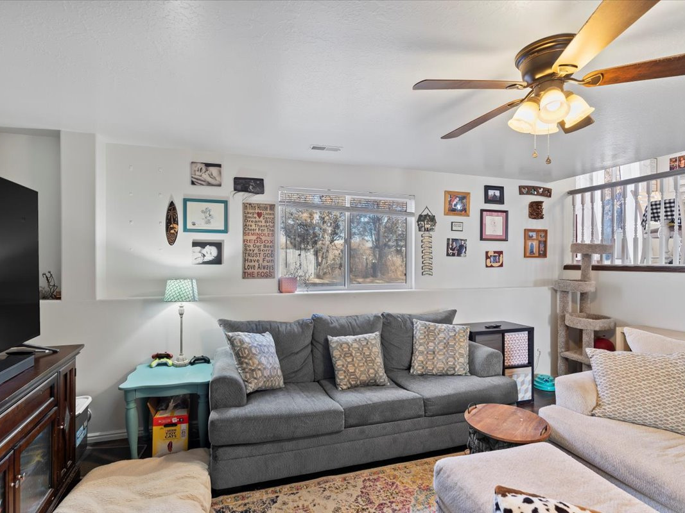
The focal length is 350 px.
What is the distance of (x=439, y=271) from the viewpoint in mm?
4080

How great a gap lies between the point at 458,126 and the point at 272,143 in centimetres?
148

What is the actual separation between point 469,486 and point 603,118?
8.10ft

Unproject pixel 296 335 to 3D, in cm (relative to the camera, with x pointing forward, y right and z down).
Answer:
(291, -39, 66)

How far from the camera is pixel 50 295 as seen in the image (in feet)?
8.85

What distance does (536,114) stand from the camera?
5.21ft

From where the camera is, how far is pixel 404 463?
2546 millimetres

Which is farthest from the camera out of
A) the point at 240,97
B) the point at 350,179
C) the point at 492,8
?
the point at 350,179

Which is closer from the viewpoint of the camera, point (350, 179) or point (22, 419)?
point (22, 419)

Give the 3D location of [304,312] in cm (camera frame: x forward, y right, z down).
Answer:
(333, -37, 53)

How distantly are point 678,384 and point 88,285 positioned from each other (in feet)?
13.3

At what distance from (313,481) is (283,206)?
2346 millimetres

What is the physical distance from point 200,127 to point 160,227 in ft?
3.36

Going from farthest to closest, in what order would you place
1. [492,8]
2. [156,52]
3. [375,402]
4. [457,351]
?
[457,351] > [375,402] > [156,52] > [492,8]

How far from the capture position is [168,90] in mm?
1983

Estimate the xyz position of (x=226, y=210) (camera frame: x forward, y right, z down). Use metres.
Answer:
(3.27, -1.10, -0.43)

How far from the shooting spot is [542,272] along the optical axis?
4.56 metres

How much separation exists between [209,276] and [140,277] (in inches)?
22.6

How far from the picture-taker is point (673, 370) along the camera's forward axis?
7.34 ft

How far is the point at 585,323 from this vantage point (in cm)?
385

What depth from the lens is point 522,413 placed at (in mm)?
2274

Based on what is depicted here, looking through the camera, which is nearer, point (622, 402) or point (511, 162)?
point (622, 402)

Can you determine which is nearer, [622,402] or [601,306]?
[622,402]
